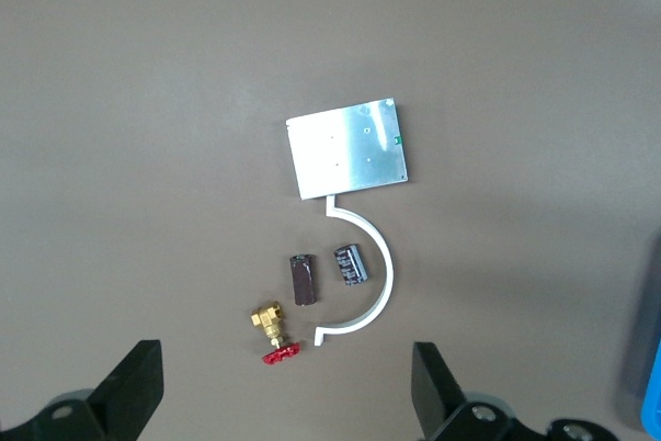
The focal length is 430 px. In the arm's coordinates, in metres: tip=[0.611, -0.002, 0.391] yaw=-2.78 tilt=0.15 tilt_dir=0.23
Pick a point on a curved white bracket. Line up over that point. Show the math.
Curved white bracket: at (345, 215)
Going straight down, the gripper lands at: (350, 230)
Error right in the picture ≈ -0.005 m
Error up in the picture ≈ 0.022 m
Picture right, in the arm's axes = (cos(yaw), sin(yaw)) = (cos(-2.78), sin(-2.78)) = (-0.935, -0.354)
Picture up, in the arm's axes = (-sin(yaw), cos(yaw)) = (0.354, -0.935)
Move = error right · picture right + error up · picture up = -0.005 · (-0.935, -0.354) + 0.022 · (0.354, -0.935) = (0.012, -0.019) m
Goal = tip + move = (0.611, -0.002) + (0.012, -0.019) = (0.623, -0.021) m
Length of the move = √(0.012² + (-0.019)²) = 0.022 m
Already lined up (within 0.02 m)? 0.022 ≥ 0.02, so no
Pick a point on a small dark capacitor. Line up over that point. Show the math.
Small dark capacitor: at (304, 290)
Going straight down, the gripper lands at: (350, 230)
Error right in the picture ≈ -0.060 m
Error up in the picture ≈ -0.077 m
Picture right, in the arm's axes = (cos(yaw), sin(yaw)) = (cos(-2.78), sin(-2.78)) = (-0.935, -0.354)
Picture up, in the arm's axes = (-sin(yaw), cos(yaw)) = (0.354, -0.935)
Move = error right · picture right + error up · picture up = -0.060 · (-0.935, -0.354) + (-0.077) · (0.354, -0.935) = (0.029, 0.093) m
Goal = tip + move = (0.611, -0.002) + (0.029, 0.093) = (0.640, 0.091) m
Length of the move = √(0.029² + 0.093²) = 0.097 m
Already lined up (within 0.02 m)? 0.097 ≥ 0.02, so no
